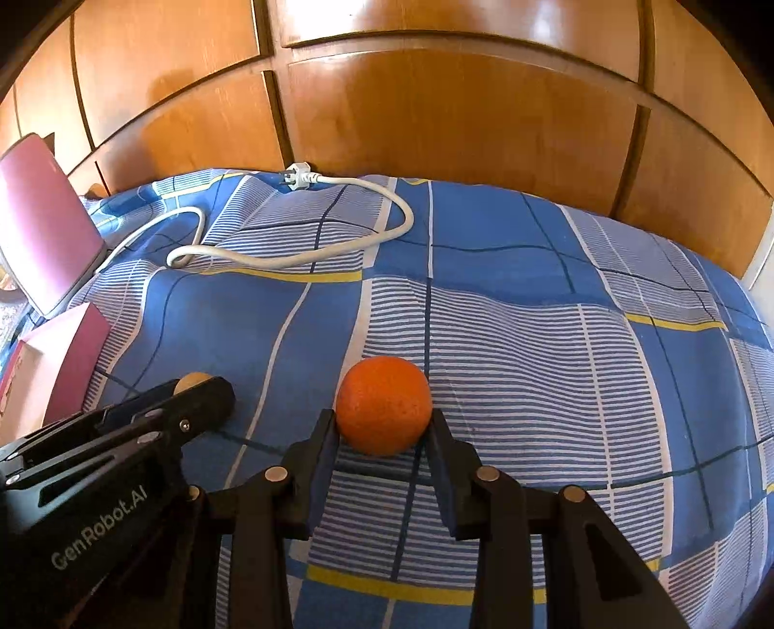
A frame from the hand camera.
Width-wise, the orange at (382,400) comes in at 1.4 inches.
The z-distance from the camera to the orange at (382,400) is 3.9 inches.
